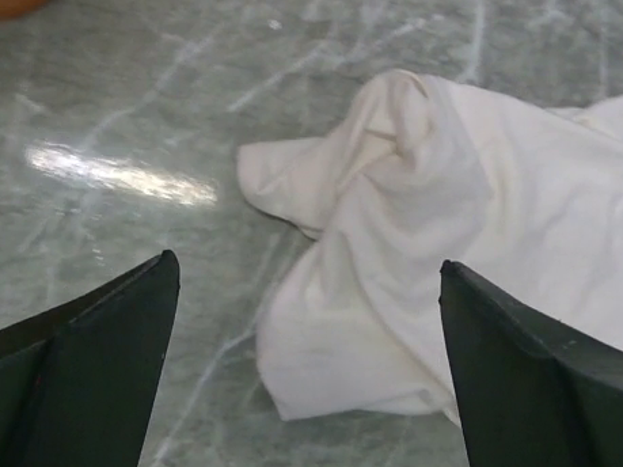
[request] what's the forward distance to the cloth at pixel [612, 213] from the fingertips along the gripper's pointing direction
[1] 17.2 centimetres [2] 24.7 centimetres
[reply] [1]
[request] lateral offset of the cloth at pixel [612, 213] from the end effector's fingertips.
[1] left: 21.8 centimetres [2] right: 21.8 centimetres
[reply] [2]
